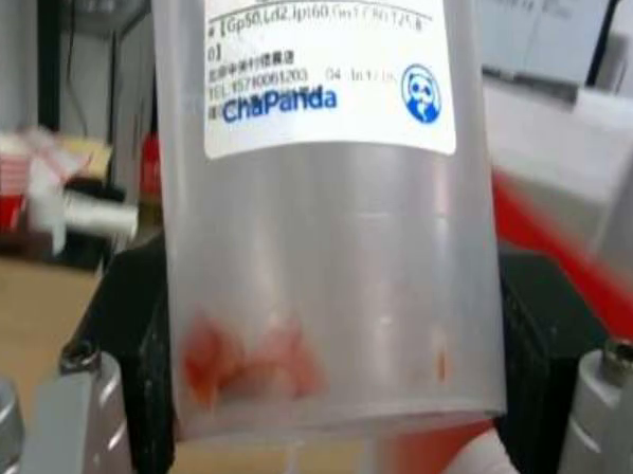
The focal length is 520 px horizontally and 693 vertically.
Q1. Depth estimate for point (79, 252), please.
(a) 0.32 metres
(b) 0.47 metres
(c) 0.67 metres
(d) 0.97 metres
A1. d

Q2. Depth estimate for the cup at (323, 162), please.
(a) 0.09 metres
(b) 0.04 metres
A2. a

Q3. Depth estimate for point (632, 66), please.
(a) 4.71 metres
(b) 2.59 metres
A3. b

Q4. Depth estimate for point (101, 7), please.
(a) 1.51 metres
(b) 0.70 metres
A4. a

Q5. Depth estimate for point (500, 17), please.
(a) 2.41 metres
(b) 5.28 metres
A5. a

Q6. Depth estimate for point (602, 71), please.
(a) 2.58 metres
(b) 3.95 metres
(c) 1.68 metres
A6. a

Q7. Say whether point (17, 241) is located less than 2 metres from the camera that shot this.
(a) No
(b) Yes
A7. b

